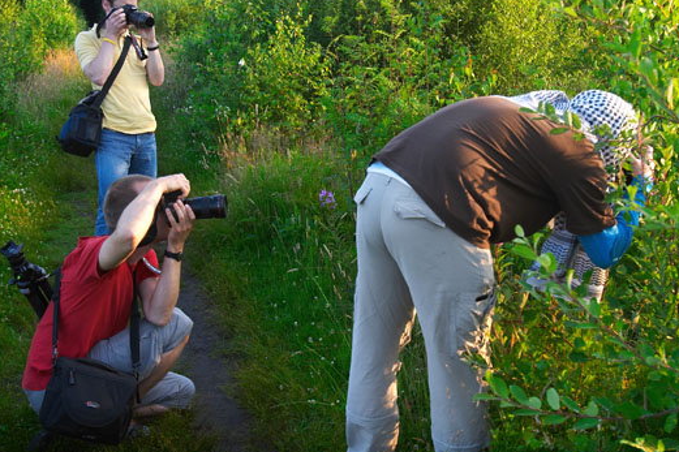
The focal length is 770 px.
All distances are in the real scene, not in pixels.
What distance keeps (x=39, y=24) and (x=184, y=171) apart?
13.6 meters

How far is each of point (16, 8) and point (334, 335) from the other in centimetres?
2360

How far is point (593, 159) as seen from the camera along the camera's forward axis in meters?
2.47

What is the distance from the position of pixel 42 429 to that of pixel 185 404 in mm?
727

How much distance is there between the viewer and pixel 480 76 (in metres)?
8.55

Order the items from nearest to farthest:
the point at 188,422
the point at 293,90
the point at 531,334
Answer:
1. the point at 531,334
2. the point at 188,422
3. the point at 293,90

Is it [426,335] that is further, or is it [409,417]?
[409,417]

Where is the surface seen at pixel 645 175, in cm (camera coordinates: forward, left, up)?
(253, -102, 17)

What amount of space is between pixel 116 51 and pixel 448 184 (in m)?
3.90

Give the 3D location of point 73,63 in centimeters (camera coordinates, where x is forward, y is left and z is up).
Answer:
(1607, 549, 336)

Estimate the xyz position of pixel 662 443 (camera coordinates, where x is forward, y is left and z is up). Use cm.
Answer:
(201, -86, -58)

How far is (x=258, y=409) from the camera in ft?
13.8

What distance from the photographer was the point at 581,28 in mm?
7492

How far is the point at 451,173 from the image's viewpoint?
99.4 inches

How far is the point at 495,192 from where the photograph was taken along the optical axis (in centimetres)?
257

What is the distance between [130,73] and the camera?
18.8 feet

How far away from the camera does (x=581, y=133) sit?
7.62 feet

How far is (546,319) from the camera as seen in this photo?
305 cm

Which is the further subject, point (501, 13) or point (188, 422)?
point (501, 13)

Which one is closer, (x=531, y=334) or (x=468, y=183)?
(x=468, y=183)

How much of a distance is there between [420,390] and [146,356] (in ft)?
4.45

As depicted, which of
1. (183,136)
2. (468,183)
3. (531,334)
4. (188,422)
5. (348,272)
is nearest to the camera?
(468,183)

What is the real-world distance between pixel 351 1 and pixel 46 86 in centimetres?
660
